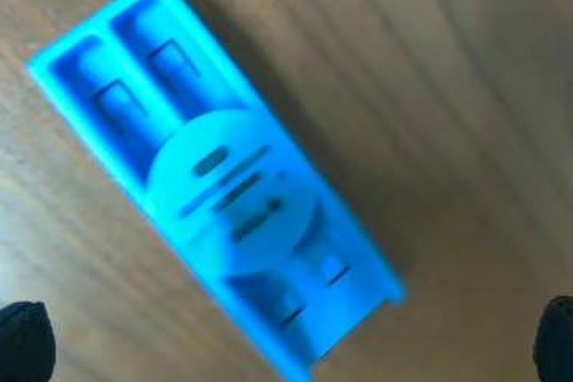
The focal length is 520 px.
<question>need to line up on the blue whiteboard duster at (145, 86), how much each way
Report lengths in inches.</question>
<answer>Left: 1.8 inches, up: 0.8 inches</answer>
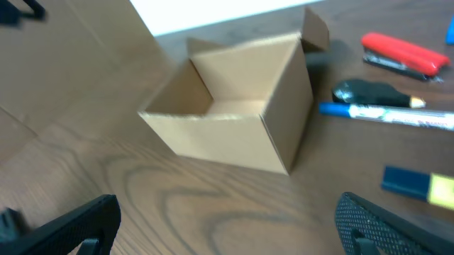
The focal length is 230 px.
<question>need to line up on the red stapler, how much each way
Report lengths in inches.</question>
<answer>Right: 8.3 inches, up: 1.4 inches</answer>
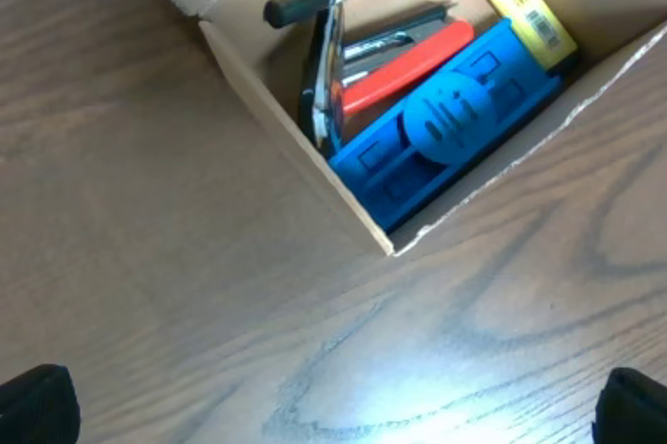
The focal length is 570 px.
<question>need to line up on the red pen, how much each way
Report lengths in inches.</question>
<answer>Right: 2.6 inches, up: 0.3 inches</answer>
